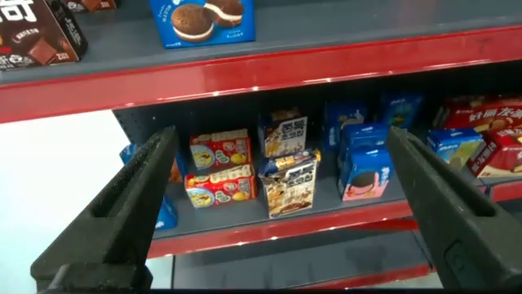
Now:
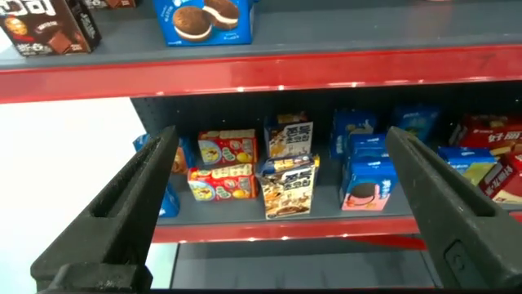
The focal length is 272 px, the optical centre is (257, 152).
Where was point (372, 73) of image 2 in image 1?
[380, 63]
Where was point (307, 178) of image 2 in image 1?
[310, 173]
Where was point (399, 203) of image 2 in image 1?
[396, 188]
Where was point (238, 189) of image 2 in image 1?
[238, 192]
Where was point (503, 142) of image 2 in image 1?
[482, 120]
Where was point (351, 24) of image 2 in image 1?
[351, 14]
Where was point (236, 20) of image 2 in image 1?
[240, 17]
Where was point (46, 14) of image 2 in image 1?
[26, 20]
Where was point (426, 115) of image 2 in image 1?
[411, 100]
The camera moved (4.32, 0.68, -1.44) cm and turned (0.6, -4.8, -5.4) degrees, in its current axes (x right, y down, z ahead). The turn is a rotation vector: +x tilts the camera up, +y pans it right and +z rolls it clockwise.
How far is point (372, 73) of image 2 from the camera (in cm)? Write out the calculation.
In image 1: (380, 63)
Lens distortion: small
Corrected for the turn = (380, 63) rotated by (-0.6, 4.8, 5.4) degrees = (416, 76)
Shift in x = 416 - 372 = 44 px
Pixels from centre = 416 - 257 = 159 px
Depth = (focal length · move right - pixels from centre · move ahead) / shift = (272 · 4.32 - 159 · (-1.44)) / 44 = (1175.04 - (-228.96)) / 44 = 1404 / 44 = 31.9 cm
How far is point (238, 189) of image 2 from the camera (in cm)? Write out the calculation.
In image 1: (238, 192)
Lens distortion: small
Corrected for the turn = (238, 192) rotated by (-0.6, 4.8, 5.4) degrees = (257, 194)
Shift in x = 257 - 238 = 19 px
Pixels from centre = 257 - 257 = 0 px
Depth = (focal length · move right - pixels from centre · move ahead) / shift = (272 · 4.32 - 0 · (-1.44)) / 19 = (1175.04 - 0) / 19 = 1175.04 / 19 = 61.8 cm
